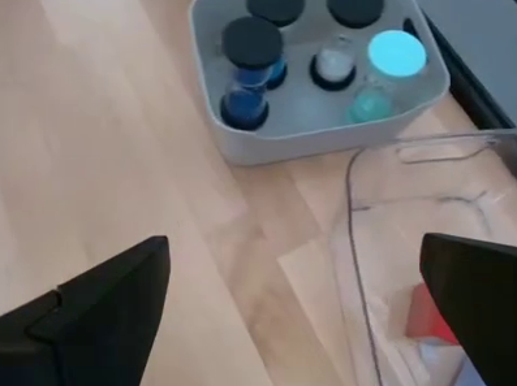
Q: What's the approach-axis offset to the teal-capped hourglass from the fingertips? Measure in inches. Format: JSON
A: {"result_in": 9.3}
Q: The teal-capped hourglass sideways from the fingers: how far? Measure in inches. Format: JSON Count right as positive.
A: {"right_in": 3.6}
